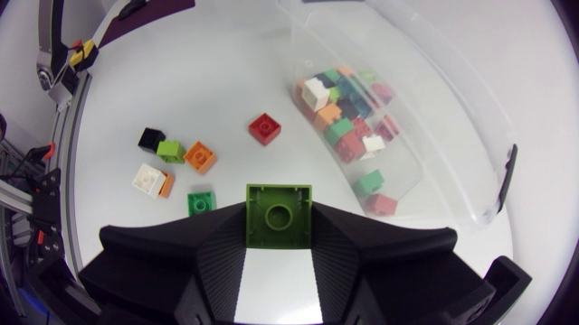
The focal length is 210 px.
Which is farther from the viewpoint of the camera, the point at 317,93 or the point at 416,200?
the point at 317,93

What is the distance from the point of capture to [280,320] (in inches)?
7.47

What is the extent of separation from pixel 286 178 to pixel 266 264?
0.371 ft

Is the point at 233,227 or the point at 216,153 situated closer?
the point at 233,227

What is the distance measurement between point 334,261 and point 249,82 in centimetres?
32.1

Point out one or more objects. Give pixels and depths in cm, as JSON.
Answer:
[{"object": "lime-green brick", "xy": [278, 215], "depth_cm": 9.8}]

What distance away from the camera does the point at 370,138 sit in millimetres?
176

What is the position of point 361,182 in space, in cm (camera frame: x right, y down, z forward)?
(9.5, 3.6, 23.0)

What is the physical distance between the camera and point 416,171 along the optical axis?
0.130 m

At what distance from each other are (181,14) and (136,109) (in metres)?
0.347

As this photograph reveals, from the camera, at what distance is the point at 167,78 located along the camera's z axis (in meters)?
0.330

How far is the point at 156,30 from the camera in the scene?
40.6cm

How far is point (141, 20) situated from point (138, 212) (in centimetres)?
59.8

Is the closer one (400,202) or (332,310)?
(332,310)

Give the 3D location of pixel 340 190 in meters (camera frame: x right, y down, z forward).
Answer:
(0.079, 0.052, 0.264)

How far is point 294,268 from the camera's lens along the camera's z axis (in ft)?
0.721

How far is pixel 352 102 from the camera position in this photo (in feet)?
0.586

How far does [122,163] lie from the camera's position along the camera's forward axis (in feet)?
0.837
